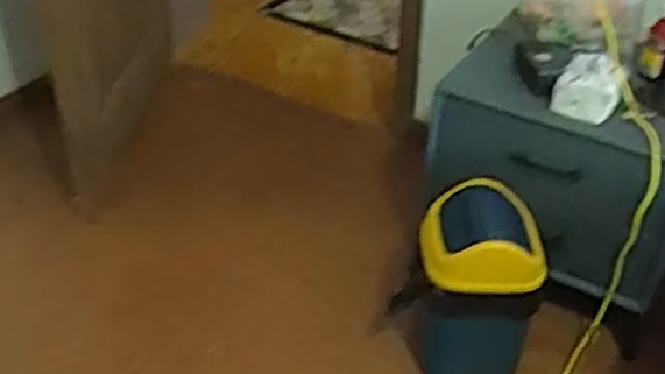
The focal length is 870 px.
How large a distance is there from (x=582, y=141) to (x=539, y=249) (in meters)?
0.223

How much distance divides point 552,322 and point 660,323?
8.42 inches

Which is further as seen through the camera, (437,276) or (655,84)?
(655,84)

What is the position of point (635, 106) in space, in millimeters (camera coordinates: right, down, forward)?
(548, -145, 1571)

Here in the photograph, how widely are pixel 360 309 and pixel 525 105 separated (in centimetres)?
54.9

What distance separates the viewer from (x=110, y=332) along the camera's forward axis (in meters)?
1.764

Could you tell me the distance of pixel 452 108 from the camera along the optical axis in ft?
5.496

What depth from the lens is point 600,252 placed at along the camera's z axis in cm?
163.1

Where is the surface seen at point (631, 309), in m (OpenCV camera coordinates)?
(0.590, 0.241, 1.699)

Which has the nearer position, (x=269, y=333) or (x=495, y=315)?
(x=495, y=315)

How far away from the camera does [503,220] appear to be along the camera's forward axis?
1613 mm

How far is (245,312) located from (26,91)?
0.953 m

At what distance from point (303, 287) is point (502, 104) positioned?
1.988 ft

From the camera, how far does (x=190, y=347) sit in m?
1.707

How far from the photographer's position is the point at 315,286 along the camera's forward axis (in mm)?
1914

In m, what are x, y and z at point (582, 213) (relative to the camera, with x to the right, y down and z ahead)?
(0.472, 0.051, 1.631)

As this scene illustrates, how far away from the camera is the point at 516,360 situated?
1.635 m

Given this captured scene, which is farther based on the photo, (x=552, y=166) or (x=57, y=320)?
(x=57, y=320)

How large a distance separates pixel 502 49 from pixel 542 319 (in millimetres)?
546

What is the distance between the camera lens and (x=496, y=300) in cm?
155.2

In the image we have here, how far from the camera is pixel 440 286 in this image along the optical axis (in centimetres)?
150.8
